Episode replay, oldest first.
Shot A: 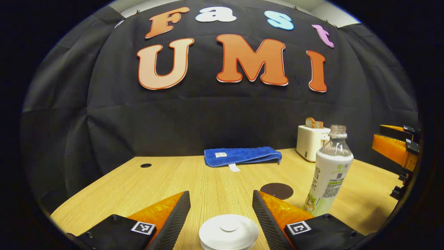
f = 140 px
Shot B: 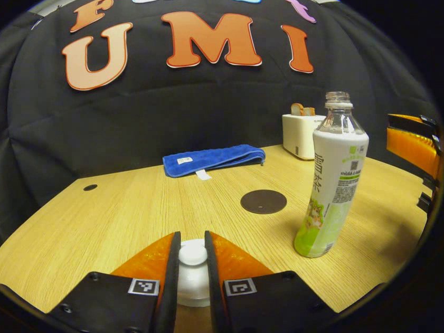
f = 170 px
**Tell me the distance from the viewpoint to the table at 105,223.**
10.1 in

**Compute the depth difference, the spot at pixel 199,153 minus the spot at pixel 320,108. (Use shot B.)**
-3.6 in

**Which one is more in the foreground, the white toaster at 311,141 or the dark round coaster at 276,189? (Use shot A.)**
the dark round coaster

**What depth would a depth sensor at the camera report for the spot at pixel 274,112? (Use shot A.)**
23.3 in

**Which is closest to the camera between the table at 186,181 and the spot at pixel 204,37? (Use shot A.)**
the table at 186,181

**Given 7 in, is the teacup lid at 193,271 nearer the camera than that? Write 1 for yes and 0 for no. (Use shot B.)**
1

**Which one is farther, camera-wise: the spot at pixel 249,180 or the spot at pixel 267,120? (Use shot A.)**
the spot at pixel 267,120

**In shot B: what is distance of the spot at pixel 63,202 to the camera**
12.8 in

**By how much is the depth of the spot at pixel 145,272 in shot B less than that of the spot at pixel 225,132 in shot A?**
20.6 in

